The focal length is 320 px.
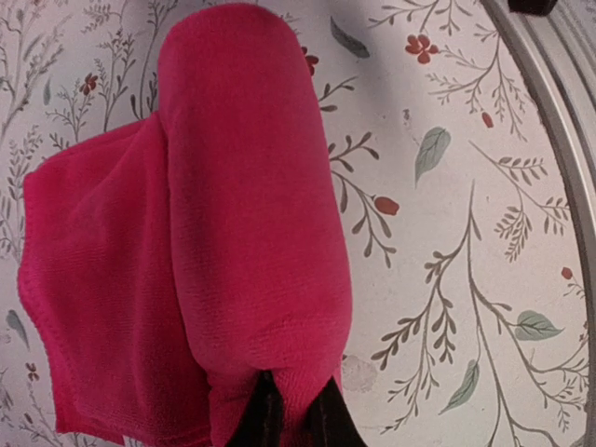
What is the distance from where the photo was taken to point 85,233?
10.9 centimetres

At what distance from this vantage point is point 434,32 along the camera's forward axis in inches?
5.45

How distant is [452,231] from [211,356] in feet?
0.348

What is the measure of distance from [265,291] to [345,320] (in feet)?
0.078

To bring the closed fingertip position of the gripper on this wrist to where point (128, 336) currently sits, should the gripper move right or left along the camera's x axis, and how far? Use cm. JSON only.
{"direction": "left", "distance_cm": 6.0}

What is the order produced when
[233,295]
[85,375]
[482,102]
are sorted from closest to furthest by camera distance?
[233,295] < [85,375] < [482,102]

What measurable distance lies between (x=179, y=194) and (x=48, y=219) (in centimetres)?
9.0

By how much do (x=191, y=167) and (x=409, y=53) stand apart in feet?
0.410

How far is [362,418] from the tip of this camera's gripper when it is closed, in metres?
0.050

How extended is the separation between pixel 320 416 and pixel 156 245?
7.2cm

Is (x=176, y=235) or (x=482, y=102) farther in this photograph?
(x=482, y=102)

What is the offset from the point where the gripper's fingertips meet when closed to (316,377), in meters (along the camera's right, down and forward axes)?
(0.005, -0.012, -0.021)

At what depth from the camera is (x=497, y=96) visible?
5.18 inches

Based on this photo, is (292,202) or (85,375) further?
(85,375)

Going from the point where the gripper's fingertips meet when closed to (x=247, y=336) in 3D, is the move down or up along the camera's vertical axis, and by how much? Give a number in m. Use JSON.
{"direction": "up", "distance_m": 0.024}

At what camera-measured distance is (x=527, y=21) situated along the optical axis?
0.137 m

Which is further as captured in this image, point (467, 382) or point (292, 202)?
point (467, 382)

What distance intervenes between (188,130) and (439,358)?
128 mm

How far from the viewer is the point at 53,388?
0.348ft

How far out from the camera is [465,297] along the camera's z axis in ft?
0.395

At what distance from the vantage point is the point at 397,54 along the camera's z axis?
0.451 ft

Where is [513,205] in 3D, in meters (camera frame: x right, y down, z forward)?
(0.102, -0.006, 0.124)

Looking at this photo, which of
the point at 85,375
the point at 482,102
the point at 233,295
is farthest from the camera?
the point at 482,102

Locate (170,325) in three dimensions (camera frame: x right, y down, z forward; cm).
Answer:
(-4.0, 3.5, 9.4)

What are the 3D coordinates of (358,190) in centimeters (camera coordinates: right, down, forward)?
(2.6, -1.2, 12.9)

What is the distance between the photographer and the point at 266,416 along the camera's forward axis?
0.214 ft

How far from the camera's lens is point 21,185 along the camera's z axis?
14.2 centimetres
